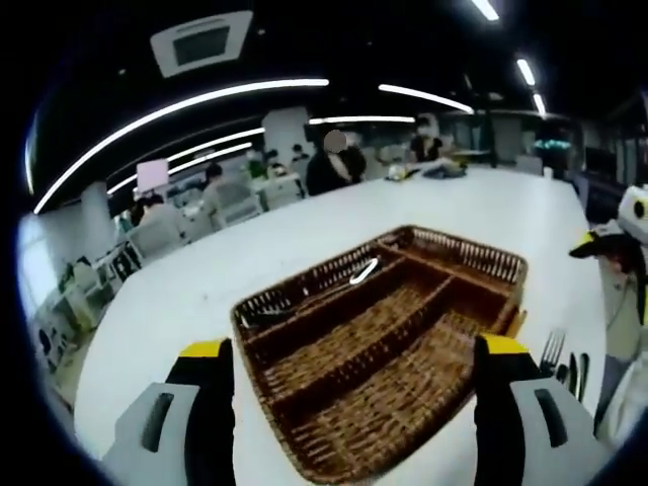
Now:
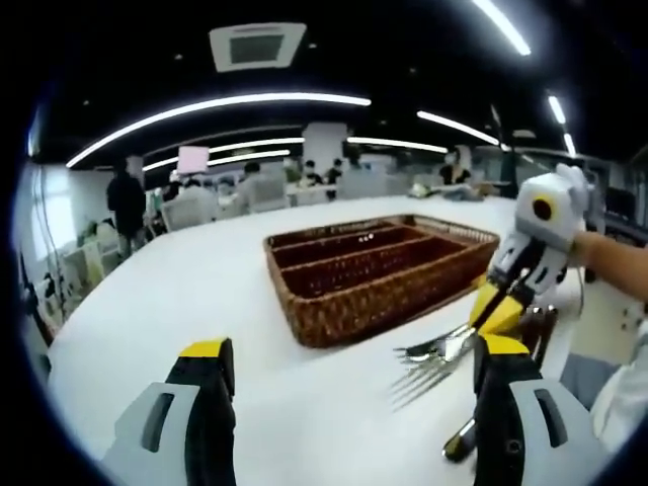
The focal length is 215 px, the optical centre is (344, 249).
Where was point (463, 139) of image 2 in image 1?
[429, 107]
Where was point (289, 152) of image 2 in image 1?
[250, 144]
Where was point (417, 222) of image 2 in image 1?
[416, 234]
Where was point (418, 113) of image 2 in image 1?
[380, 87]
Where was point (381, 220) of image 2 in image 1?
[373, 243]
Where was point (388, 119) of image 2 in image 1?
[348, 96]
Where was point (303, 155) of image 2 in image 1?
[265, 145]
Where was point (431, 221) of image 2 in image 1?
[434, 234]
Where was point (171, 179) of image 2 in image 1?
[135, 198]
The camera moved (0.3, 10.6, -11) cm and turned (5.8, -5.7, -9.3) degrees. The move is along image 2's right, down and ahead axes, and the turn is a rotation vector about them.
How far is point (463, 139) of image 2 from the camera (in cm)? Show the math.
Match in image 1: (429, 107)
Lens distortion: too large to triangulate
Depth ~ 356.3 cm
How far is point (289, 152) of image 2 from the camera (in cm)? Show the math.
Match in image 1: (250, 144)
Lens distortion: too large to triangulate
Depth ~ 361.2 cm
